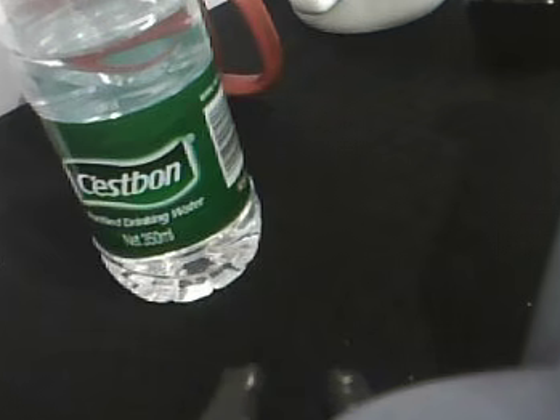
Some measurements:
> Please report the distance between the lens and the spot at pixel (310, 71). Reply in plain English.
The depth is 38.1 centimetres.
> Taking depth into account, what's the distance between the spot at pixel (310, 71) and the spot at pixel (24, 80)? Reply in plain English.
Approximately 17.6 centimetres.
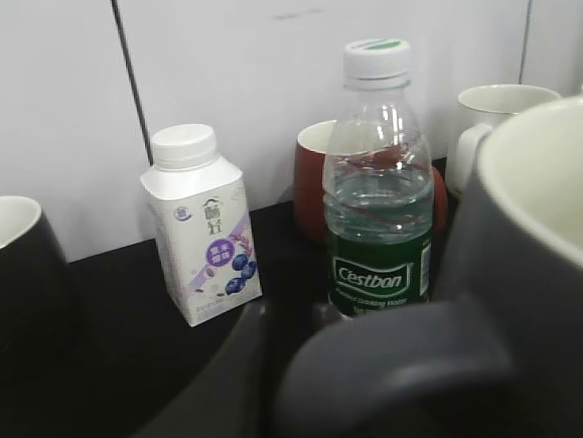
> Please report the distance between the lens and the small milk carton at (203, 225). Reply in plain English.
The depth is 30.1 centimetres.
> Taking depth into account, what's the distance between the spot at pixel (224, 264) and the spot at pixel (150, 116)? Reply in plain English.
Approximately 14.5 centimetres.
